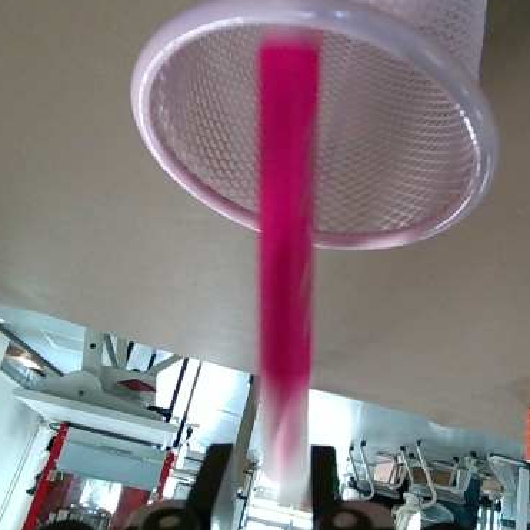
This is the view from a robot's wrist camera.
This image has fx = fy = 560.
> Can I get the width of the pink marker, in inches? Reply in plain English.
The width across the pink marker works out to 0.5 inches.
